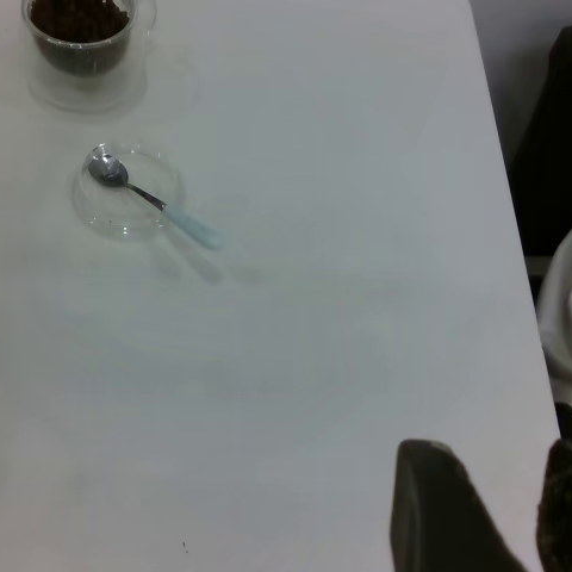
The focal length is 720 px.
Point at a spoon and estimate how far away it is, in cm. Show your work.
Location: (106, 169)
Edge pixels: (90, 159), (221, 246)
Apparent size = sqrt((221 - 90)^2 + (246 - 159)^2) = 157 px
Real size: about 13.0 cm
Depth = focal length * real size / apparent size = 720 * 13.0 / 157 = 59.6 cm
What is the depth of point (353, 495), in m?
0.46
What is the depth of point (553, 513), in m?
0.12
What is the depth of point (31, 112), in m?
0.61
